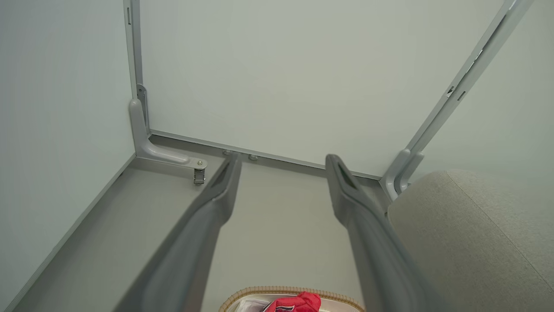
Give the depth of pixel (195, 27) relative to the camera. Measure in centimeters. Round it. 56 centimeters.
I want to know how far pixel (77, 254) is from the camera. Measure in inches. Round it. 18 inches.
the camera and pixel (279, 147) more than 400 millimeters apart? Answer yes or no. Yes.
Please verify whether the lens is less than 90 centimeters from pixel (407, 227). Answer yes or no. Yes.
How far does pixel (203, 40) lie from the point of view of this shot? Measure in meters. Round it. 0.58 meters.
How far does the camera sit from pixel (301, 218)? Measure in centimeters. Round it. 71 centimeters.
